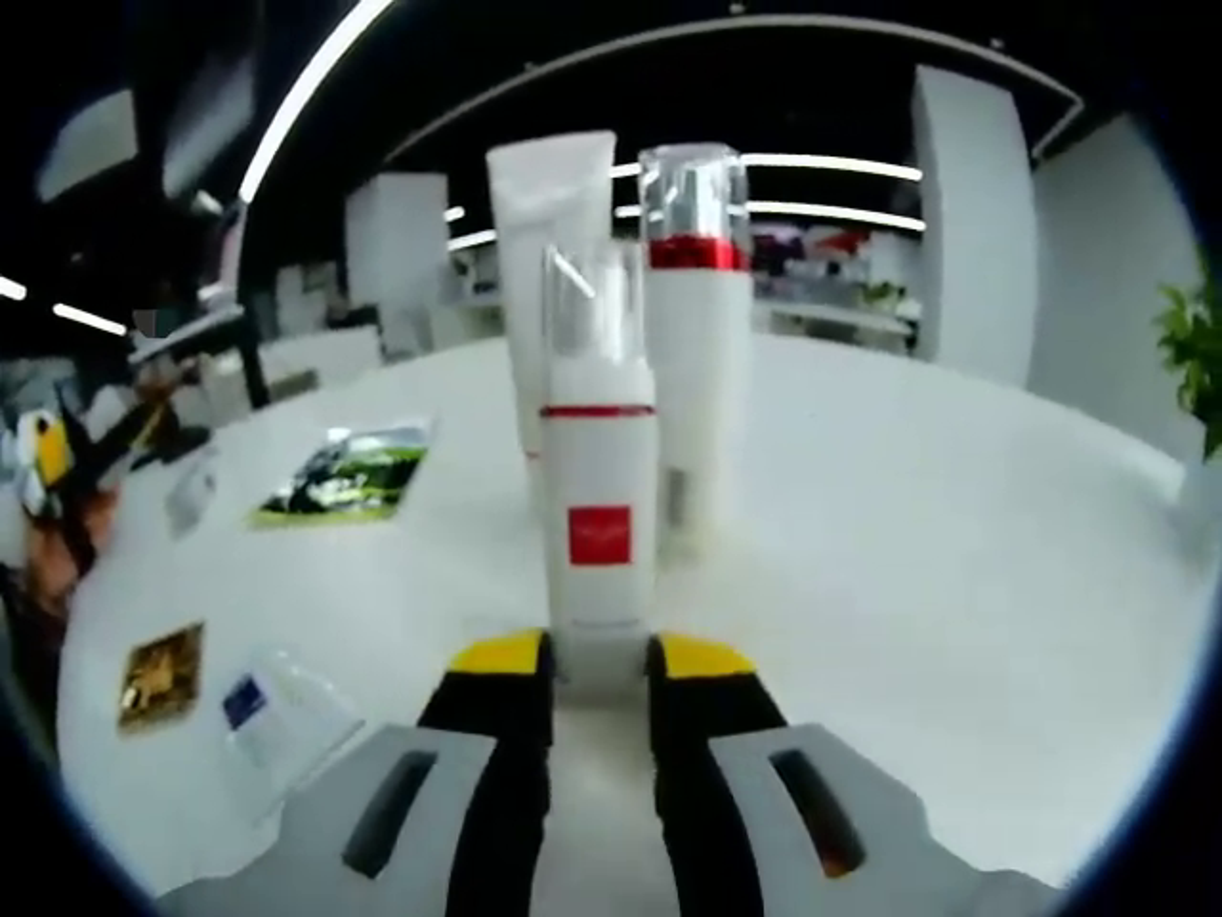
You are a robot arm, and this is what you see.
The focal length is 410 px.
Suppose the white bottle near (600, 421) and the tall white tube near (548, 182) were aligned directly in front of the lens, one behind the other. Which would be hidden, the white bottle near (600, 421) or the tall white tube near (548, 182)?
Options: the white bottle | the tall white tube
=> the tall white tube
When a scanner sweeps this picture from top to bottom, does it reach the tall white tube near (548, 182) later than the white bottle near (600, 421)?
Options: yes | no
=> no
